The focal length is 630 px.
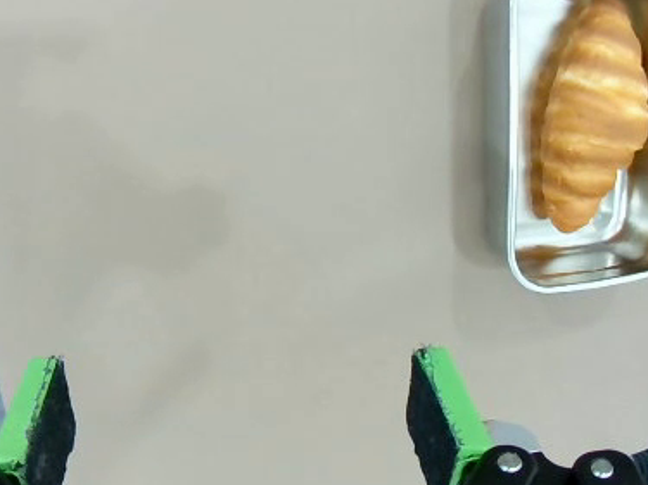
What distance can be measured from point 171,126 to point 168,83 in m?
0.024

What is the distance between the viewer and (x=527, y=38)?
0.358 meters

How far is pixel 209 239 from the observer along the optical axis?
35.7 centimetres

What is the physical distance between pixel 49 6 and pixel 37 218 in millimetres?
122

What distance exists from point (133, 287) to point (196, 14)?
16.1 centimetres

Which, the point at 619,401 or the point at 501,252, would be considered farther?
the point at 619,401

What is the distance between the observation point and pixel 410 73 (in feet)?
1.155

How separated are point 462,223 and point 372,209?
59mm

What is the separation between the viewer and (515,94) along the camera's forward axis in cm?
33.4

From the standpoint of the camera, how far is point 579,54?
33.8cm

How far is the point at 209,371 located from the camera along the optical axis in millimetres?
378

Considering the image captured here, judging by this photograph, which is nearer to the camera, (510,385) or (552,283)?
(552,283)

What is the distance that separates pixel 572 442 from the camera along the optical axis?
1.464 feet

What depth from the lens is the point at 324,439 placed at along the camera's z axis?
0.405 meters

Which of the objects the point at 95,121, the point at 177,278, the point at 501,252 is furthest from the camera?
the point at 501,252

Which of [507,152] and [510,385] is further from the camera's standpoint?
[510,385]

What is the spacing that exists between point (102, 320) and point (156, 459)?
0.343 feet

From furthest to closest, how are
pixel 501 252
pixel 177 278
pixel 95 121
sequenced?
pixel 501 252 → pixel 177 278 → pixel 95 121

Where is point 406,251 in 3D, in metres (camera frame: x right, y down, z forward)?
(0.050, 0.005, 0.380)

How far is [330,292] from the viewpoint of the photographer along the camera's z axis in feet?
1.240

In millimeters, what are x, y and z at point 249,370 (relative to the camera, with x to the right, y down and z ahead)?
(-45, 80, 383)

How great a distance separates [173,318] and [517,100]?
0.773ft

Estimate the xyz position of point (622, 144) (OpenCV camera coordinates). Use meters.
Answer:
(0.177, -0.055, 0.340)
